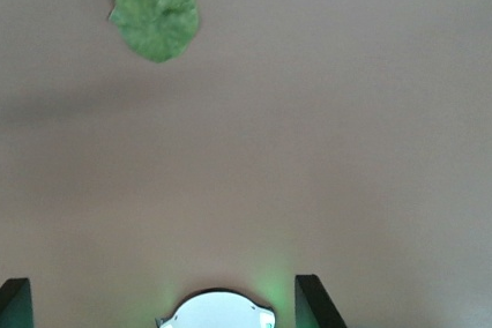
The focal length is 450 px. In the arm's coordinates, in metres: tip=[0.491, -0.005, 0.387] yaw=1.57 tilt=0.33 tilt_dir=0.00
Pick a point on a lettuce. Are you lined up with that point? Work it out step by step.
Lettuce: pixel (157, 14)
Spot straight below the gripper: (179, 24)
Gap right in the picture ≈ -0.024 m
Gap up in the picture ≈ 0.014 m
Picture right, in the arm's axes = (cos(yaw), sin(yaw)) = (cos(1.57), sin(1.57)) = (0.001, 1.000)
Picture up, in the arm's axes = (-sin(yaw), cos(yaw)) = (-1.000, 0.001)
Move = gap right · picture right + gap up · picture up = -0.024 · (0.001, 1.000) + 0.014 · (-1.000, 0.001) = (-0.014, -0.024) m
Goal = tip + move = (0.491, -0.005) + (-0.014, -0.024) = (0.477, -0.029) m
Distance to move = √((-0.014)² + (-0.024)²) = 0.028 m
Lined up (within 0.02 m)? 0.028 ≥ 0.02, so no
